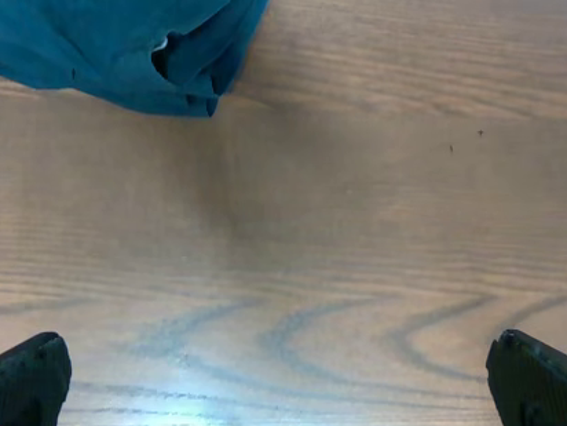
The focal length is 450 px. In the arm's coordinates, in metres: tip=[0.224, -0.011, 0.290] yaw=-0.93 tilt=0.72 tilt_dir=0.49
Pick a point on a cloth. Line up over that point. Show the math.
Cloth: at (117, 22)
Going straight down, the gripper lands at: (235, 323)
Offset right in the image ≈ -0.102 m
Offset up in the image ≈ 0.231 m
Image right, in the arm's axes = (cos(yaw), sin(yaw)) = (cos(-0.93), sin(-0.93)) = (0.598, -0.802)
Image up, in the arm's axes = (-sin(yaw), cos(yaw)) = (0.802, 0.598)
Move = offset right × image right + offset up × image up = -0.102 × (0.598, -0.802) + 0.231 × (0.802, 0.598) = (0.124, 0.220) m
Target = tip + move = (0.224, -0.011) + (0.124, 0.220) = (0.348, 0.209) m
Length of the move = √(0.124² + 0.220²) = 0.253 m
Lined up before the move (within 0.02 m)? 0.253 ≥ 0.02, so no
